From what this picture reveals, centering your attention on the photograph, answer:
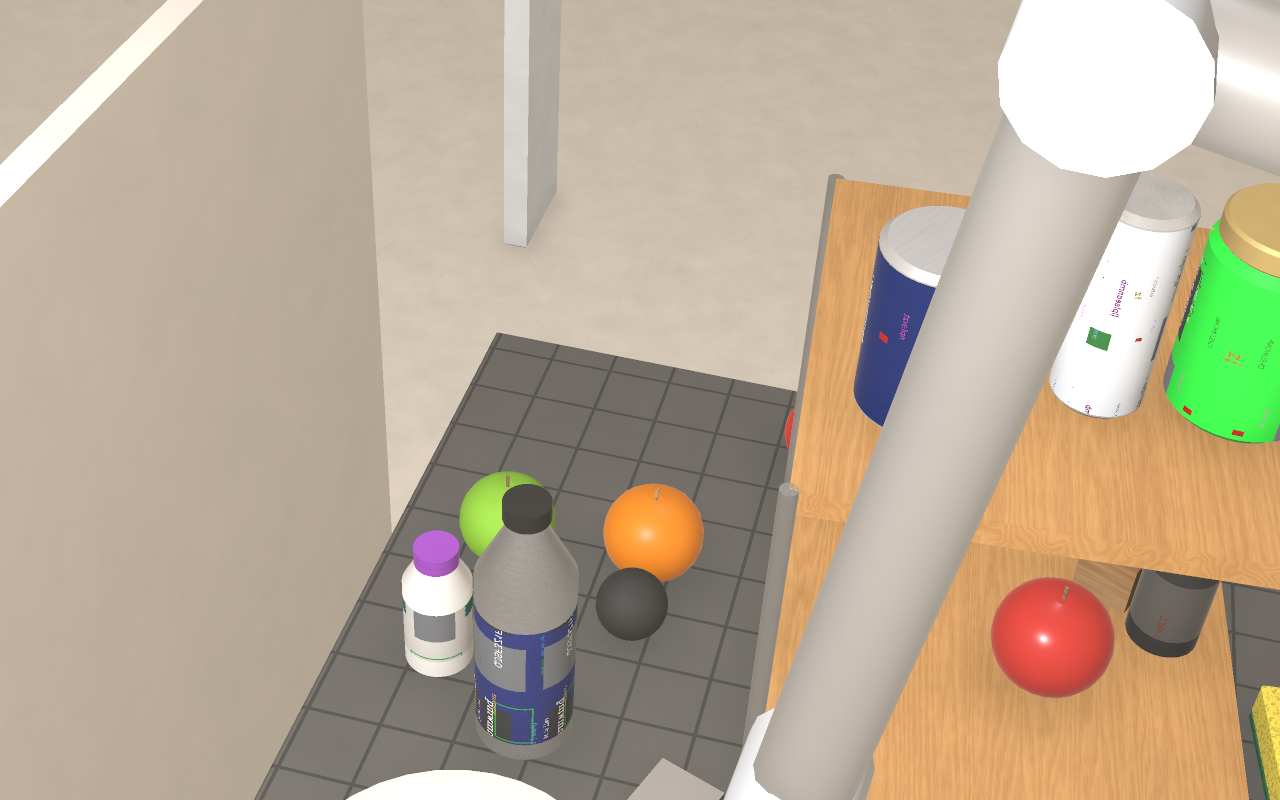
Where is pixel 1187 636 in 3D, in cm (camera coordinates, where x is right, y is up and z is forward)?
(37.7, -16.3, 118.8)

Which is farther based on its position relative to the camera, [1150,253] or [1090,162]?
[1150,253]

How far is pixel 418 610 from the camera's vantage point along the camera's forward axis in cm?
113.7

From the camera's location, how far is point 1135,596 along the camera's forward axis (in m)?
1.202

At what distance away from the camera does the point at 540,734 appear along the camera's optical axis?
1113 mm

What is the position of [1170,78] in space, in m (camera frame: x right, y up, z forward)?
(0.168, 0.102, 0.548)

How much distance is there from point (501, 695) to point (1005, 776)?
329mm

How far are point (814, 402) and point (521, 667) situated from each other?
0.846 feet

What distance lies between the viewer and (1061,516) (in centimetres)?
90.5

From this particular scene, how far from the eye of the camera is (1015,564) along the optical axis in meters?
1.263

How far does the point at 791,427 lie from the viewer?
4.374ft

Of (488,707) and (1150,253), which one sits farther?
(488,707)

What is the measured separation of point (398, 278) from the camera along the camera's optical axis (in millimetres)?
2739

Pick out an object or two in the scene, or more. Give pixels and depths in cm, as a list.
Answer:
- ball (631, 604): 117.7 cm

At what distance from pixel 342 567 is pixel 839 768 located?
31.71 inches

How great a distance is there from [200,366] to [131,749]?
0.263m

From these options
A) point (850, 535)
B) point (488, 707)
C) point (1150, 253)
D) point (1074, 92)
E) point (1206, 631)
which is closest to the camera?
point (1074, 92)

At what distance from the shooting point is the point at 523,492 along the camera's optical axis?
40.42 inches
